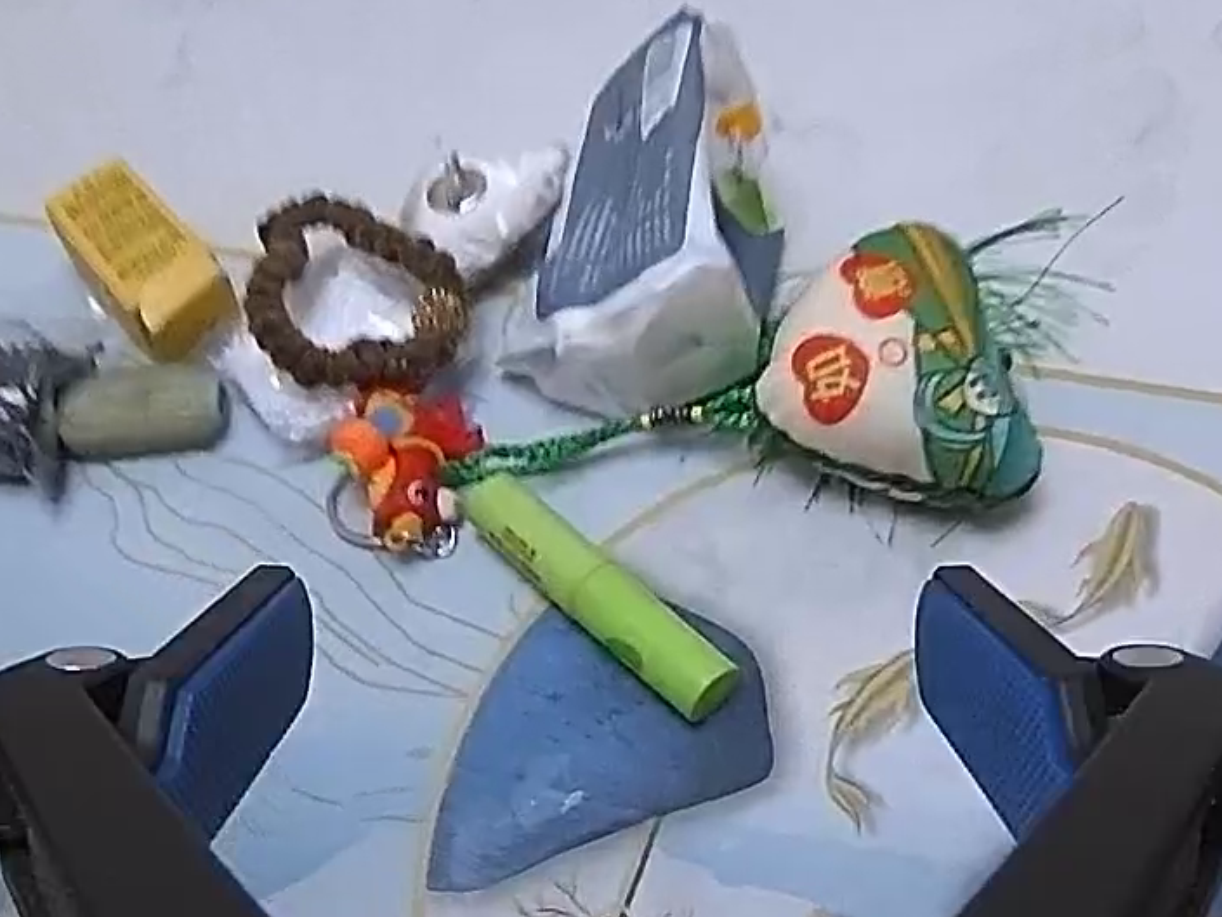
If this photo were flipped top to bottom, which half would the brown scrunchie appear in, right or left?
left
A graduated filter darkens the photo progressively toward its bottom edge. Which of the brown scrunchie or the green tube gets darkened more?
the green tube
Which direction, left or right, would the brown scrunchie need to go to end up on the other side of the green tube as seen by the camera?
right
